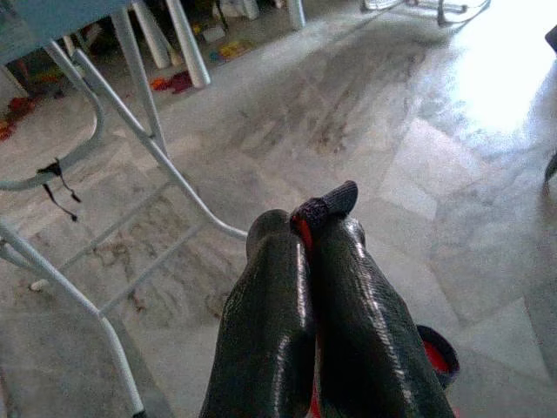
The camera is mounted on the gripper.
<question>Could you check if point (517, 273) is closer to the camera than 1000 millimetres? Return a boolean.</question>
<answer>true</answer>
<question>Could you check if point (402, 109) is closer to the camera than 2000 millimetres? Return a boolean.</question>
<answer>true</answer>
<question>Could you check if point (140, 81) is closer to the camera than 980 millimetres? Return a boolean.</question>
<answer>true</answer>
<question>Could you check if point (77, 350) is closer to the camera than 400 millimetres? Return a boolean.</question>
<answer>false</answer>
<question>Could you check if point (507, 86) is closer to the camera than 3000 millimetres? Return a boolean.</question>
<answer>true</answer>
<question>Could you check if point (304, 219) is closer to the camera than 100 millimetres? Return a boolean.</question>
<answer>true</answer>
